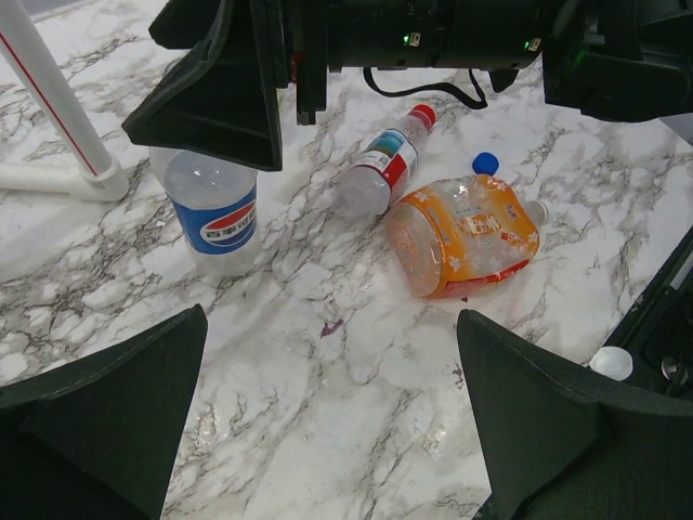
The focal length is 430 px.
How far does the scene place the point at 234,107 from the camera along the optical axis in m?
0.19

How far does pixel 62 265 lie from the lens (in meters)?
0.39

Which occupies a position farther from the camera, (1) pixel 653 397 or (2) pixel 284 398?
(2) pixel 284 398

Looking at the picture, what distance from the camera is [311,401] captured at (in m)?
0.39

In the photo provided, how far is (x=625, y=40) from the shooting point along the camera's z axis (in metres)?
0.18

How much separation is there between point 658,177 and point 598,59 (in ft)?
1.68

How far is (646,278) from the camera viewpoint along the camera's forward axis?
506 millimetres

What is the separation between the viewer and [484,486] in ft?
1.25

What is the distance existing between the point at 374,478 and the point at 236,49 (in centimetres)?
34.5

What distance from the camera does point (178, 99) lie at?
0.19 m

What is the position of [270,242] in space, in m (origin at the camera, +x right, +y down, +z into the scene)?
(-0.082, -0.024, 0.437)

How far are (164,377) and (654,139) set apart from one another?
724mm

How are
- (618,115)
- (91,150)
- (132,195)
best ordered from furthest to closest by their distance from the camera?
(132,195) > (91,150) > (618,115)

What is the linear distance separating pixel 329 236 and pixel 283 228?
0.163 feet

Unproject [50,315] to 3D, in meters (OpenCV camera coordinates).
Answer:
(-0.266, 0.045, 0.372)

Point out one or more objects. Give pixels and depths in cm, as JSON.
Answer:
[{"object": "red-label bottle", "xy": [381, 170], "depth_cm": 41.9}, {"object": "loose blue cap", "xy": [486, 163], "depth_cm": 51.7}, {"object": "orange bottle", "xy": [466, 233], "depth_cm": 41.9}]

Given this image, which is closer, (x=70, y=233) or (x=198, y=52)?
(x=198, y=52)

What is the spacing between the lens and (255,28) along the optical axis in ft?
0.50
